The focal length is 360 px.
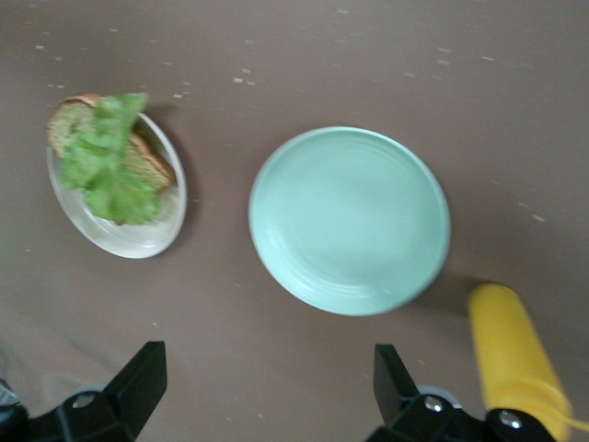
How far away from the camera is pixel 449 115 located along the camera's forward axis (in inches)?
12.46

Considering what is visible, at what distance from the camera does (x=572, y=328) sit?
1.136 feet

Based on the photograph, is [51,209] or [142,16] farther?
[51,209]

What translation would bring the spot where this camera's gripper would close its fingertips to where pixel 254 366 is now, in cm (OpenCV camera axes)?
(-4.8, 14.1, 33.0)

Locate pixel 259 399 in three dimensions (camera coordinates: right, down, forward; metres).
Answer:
(-0.054, 0.254, 0.511)

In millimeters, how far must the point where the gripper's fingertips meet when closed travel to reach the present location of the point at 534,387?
187

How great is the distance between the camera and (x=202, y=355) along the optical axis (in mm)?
518

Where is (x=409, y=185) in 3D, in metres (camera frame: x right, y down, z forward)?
(0.108, -0.036, 0.340)

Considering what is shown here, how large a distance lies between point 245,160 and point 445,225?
0.710 feet

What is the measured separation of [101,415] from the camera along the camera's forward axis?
100 millimetres

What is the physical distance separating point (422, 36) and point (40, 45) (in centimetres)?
43.6

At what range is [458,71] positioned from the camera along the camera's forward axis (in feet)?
0.994

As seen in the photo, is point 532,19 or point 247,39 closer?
point 532,19

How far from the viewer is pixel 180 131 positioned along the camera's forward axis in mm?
405

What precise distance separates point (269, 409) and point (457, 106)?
46.1cm

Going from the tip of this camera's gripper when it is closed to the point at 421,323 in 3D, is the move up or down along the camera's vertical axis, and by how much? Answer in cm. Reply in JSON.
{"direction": "down", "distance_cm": 5.2}

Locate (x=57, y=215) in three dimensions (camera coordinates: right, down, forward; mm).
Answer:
(-348, -11, 513)

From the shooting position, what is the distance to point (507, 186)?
321 mm

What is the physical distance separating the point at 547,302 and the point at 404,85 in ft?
0.826

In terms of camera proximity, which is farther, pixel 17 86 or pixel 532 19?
pixel 17 86

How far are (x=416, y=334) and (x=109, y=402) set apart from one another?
35.6 centimetres

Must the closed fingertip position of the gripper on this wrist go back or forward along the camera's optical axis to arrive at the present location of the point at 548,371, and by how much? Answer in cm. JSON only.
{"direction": "forward", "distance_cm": 8.7}

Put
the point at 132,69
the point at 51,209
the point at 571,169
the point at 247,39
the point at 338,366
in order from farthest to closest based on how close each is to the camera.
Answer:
1. the point at 51,209
2. the point at 338,366
3. the point at 132,69
4. the point at 247,39
5. the point at 571,169

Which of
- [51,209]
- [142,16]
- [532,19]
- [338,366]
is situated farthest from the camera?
[51,209]

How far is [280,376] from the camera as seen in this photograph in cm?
48.4

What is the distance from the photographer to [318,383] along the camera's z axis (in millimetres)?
468

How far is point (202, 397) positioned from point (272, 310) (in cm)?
21.9
